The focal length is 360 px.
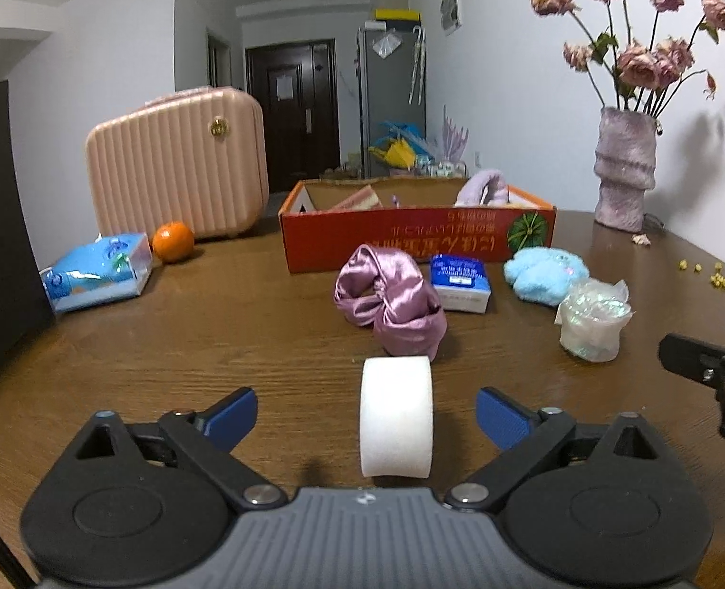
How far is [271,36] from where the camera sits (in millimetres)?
3652

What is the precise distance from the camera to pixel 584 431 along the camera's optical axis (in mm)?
82

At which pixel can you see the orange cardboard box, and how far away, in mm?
(417, 233), 386 mm

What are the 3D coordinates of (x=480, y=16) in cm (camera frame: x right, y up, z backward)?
(61.6, 148.6, -138.5)

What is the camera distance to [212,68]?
2964 mm

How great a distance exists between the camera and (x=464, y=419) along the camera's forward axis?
0.661ft

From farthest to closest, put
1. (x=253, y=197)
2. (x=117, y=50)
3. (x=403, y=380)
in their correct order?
(x=117, y=50)
(x=253, y=197)
(x=403, y=380)

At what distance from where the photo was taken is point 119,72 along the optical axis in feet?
6.29

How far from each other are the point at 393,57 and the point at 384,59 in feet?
0.27

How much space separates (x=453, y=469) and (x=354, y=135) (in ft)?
15.97

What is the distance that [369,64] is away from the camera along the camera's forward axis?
2.56 metres

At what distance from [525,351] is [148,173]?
559 millimetres

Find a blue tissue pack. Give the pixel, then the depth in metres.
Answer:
(460, 280), 0.307 metres

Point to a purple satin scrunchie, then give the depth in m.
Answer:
(390, 302), 0.238 m

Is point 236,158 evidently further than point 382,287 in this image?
Yes

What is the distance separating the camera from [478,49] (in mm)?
1531

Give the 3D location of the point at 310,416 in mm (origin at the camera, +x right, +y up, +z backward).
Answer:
(-33, -75, -210)

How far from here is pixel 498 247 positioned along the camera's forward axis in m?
0.40

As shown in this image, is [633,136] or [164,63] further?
[164,63]

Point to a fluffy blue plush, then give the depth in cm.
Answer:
(545, 273), 31.1 cm

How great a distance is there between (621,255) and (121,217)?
0.80 metres
